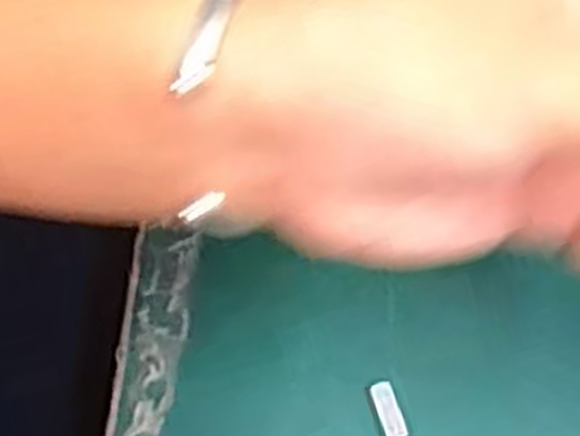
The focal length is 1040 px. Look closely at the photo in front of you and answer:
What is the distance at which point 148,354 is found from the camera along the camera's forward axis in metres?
0.352

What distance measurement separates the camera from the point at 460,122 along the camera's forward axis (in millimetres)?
187

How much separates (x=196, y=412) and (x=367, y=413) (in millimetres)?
58

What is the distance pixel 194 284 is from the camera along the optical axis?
0.362 m

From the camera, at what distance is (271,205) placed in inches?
8.62

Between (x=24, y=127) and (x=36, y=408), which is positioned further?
(x=36, y=408)

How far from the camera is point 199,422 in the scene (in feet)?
1.136

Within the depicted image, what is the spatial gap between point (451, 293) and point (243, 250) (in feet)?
0.249

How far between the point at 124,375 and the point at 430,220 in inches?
6.50

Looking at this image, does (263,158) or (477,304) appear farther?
(477,304)

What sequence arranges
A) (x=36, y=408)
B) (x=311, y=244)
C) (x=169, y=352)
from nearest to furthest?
(x=311, y=244) < (x=169, y=352) < (x=36, y=408)

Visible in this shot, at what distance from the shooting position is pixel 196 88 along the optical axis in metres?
0.206

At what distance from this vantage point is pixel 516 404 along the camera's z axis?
0.364 m

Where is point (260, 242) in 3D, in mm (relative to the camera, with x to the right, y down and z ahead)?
(-11, 9, 370)

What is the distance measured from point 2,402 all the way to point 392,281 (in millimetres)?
232

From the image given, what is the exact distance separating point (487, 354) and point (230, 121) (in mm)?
192

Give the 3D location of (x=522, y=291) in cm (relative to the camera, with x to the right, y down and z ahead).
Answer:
(8.3, 2.7, 38.0)

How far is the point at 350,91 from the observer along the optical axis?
19.2 cm

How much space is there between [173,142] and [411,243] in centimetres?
5.4

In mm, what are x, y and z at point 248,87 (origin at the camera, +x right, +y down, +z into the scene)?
(-8, -25, 202)

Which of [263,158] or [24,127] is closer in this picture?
[263,158]

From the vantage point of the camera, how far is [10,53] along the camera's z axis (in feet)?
0.750

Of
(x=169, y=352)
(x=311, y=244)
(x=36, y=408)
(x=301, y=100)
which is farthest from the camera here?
(x=36, y=408)
